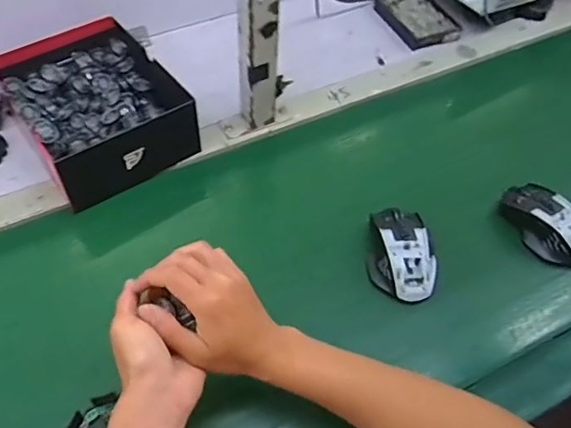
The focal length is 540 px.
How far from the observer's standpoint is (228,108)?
908 millimetres

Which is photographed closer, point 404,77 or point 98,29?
point 98,29

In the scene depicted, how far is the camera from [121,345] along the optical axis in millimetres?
417

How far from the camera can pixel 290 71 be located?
0.831m

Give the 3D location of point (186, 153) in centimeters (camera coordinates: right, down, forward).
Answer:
(-13.0, -7.9, 69.8)

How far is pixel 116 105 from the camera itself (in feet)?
2.338

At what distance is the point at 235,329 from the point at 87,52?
0.505 m

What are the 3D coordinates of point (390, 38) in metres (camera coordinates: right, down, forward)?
(0.170, -0.288, 0.884)

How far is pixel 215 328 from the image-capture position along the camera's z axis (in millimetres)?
431

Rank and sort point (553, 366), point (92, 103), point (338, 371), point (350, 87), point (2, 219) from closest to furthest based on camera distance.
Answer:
point (338, 371), point (553, 366), point (2, 219), point (92, 103), point (350, 87)

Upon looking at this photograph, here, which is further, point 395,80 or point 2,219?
point 395,80

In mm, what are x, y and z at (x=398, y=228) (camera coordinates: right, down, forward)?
(125, 16, 609)

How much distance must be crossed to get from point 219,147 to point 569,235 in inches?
17.05

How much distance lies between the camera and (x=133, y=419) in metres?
0.393

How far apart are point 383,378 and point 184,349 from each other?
0.558 ft

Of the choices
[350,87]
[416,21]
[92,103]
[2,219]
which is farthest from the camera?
[416,21]

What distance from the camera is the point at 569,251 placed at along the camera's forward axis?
0.619 m

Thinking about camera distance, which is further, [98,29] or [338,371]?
[98,29]

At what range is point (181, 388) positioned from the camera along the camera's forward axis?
419mm

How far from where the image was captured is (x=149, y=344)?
1.370ft

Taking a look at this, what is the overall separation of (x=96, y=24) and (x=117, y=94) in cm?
11.0

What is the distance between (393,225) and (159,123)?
1.001ft
